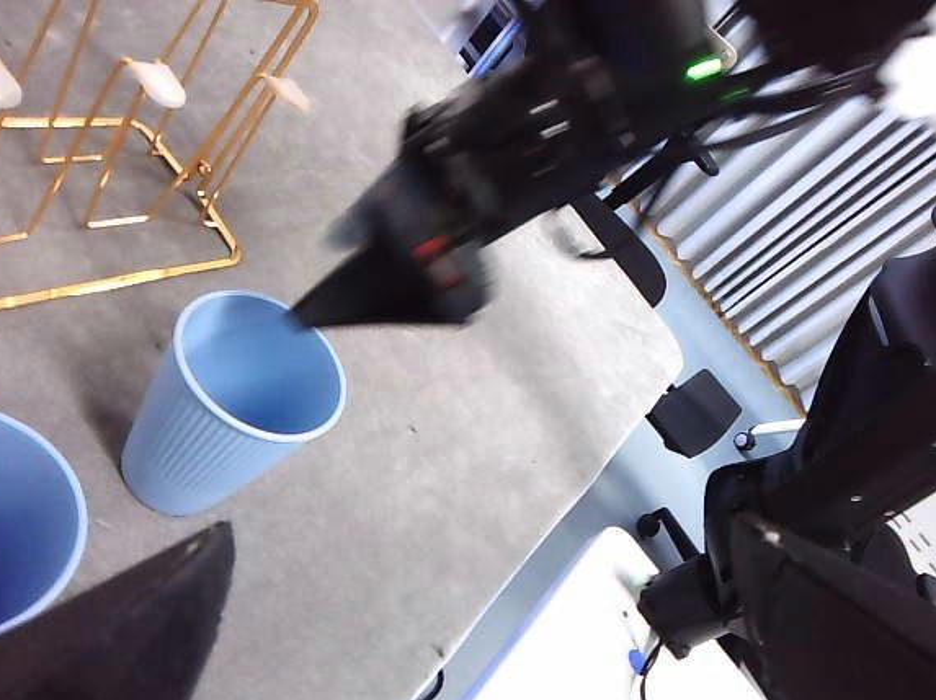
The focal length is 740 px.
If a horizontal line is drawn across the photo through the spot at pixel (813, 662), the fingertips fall above it.
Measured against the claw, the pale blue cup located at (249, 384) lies left.
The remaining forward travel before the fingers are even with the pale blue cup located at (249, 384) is 25.3 cm.
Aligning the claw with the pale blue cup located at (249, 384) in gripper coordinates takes 12.4 cm to the left and 6.1 cm down.
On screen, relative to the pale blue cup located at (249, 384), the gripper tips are lower.
